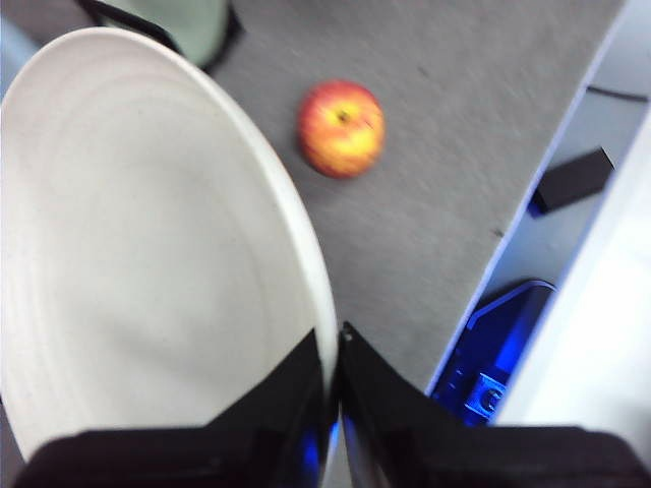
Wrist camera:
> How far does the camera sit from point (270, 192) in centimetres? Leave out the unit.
10.7
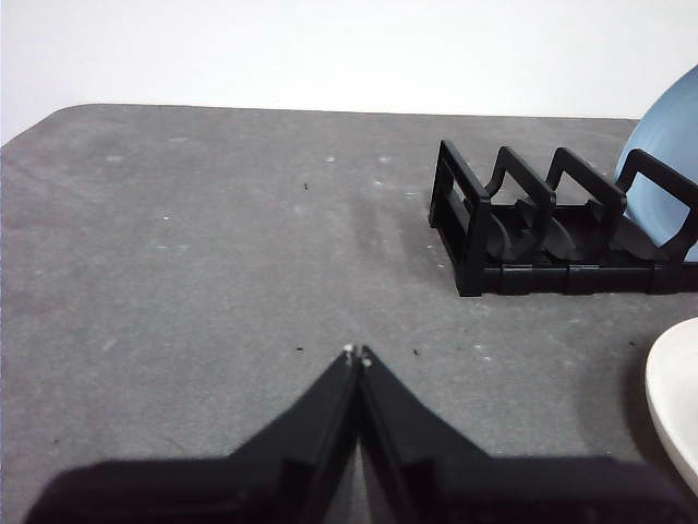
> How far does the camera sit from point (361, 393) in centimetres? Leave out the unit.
10.7
